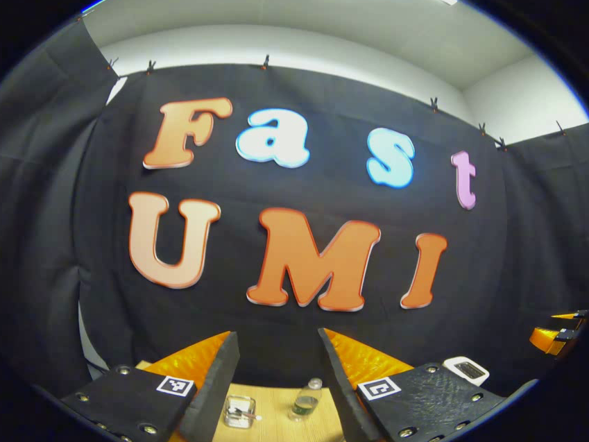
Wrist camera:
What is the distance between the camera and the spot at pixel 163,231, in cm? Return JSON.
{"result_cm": 49.9}
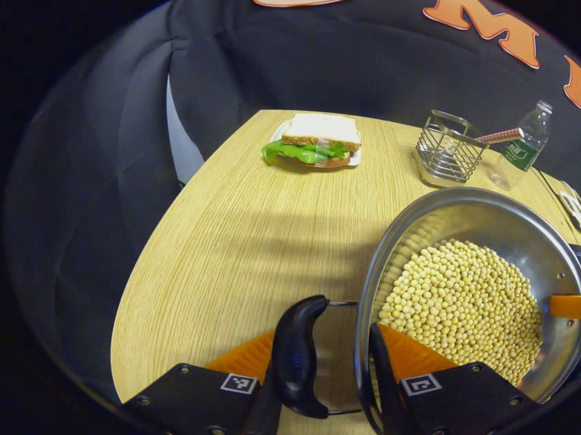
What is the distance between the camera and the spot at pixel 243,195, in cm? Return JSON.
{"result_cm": 26.8}
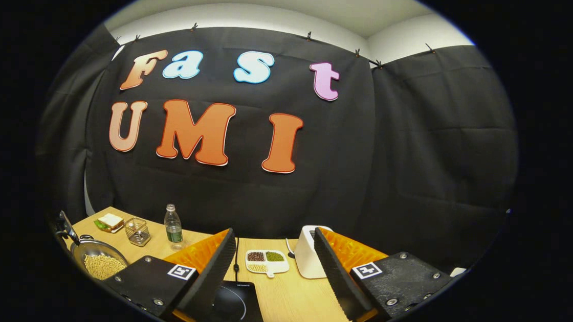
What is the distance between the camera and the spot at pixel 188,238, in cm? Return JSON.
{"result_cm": 55.2}
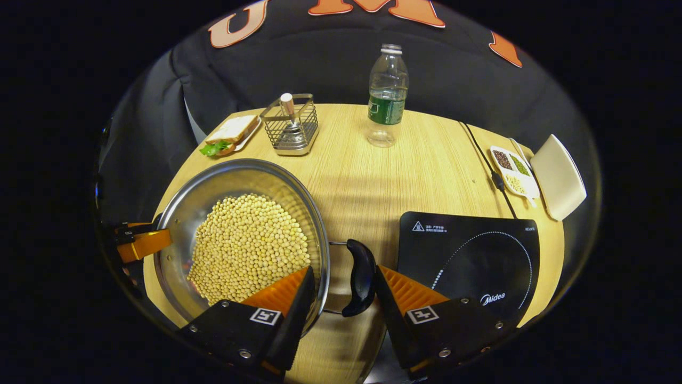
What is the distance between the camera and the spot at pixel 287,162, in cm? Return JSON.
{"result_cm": 23.4}
